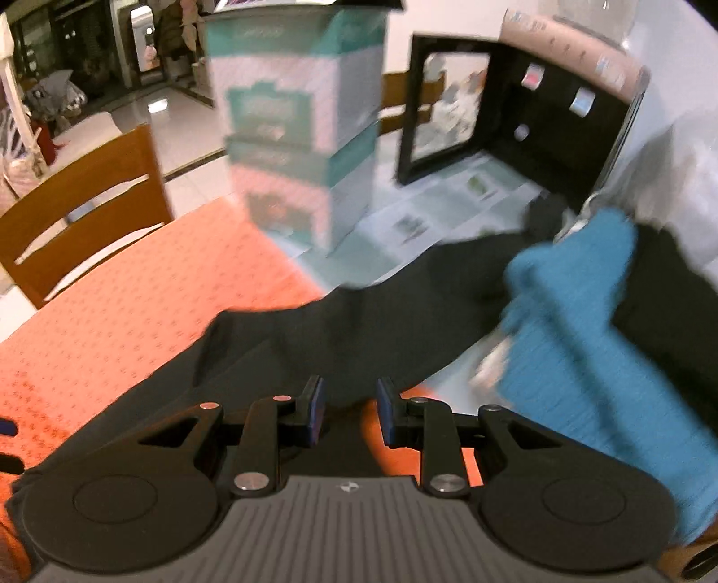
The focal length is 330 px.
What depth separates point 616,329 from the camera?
20.5cm

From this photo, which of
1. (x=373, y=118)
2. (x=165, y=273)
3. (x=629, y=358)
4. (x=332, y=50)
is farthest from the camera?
(x=165, y=273)

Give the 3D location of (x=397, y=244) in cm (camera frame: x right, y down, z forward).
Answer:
(6.3, -8.3, 45.5)

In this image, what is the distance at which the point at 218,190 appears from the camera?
5.957ft

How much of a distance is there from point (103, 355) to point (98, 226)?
372 mm

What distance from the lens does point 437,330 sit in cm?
35.4

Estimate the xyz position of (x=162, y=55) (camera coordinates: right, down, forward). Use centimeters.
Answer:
(-239.0, -312.8, 279.9)

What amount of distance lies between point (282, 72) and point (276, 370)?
0.964 ft

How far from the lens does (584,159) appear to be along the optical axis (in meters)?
0.462

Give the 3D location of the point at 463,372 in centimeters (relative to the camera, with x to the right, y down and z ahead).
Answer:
(12.2, 7.5, 34.5)

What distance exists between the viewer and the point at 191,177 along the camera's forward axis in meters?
1.913

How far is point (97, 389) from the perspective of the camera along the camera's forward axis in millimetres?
302

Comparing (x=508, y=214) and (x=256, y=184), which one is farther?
(x=508, y=214)

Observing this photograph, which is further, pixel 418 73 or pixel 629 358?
pixel 418 73

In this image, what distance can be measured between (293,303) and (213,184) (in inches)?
72.08

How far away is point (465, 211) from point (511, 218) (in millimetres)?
86

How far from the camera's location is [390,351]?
13.36 inches

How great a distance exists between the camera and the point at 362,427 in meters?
0.296

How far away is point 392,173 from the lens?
0.561 m

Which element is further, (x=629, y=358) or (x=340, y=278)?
(x=340, y=278)

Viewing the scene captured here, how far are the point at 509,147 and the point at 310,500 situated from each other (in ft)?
2.440

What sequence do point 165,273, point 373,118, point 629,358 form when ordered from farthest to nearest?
point 165,273
point 373,118
point 629,358

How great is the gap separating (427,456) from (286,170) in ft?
1.166
